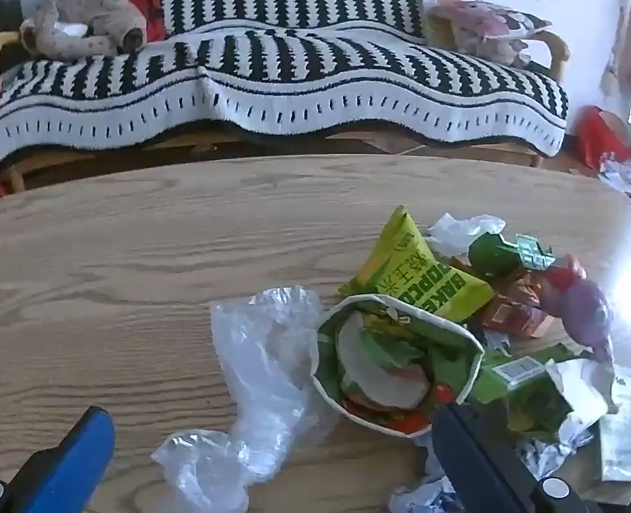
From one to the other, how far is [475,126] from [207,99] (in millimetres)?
692

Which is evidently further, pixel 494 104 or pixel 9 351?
pixel 494 104

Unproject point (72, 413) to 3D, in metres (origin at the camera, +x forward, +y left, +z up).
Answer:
(0.208, 0.159, -0.102)

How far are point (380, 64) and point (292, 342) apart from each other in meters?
0.87

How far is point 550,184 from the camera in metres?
0.52

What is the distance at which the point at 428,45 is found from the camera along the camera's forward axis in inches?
49.85

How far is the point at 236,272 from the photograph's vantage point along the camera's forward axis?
32.2 centimetres

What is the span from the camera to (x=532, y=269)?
0.26m

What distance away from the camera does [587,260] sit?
383 millimetres

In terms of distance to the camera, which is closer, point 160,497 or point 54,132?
point 160,497

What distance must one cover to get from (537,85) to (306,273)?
107.9 centimetres

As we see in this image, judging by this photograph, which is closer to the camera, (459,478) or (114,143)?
(459,478)

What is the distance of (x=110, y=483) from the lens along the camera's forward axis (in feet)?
0.58

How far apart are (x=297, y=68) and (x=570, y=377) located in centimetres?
86.0

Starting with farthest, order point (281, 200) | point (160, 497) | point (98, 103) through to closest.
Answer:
point (98, 103)
point (281, 200)
point (160, 497)

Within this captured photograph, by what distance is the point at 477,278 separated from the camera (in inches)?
9.80

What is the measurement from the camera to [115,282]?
0.30 meters

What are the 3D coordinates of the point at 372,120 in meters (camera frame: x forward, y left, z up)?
(0.933, -0.146, 0.338)

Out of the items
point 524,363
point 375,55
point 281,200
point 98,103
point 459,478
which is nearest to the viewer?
point 459,478

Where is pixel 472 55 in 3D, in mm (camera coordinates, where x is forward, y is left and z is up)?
(1126, -539, 681)

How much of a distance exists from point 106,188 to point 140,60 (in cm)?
60.4

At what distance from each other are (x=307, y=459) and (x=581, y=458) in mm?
201

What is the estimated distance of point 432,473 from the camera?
0.634 ft
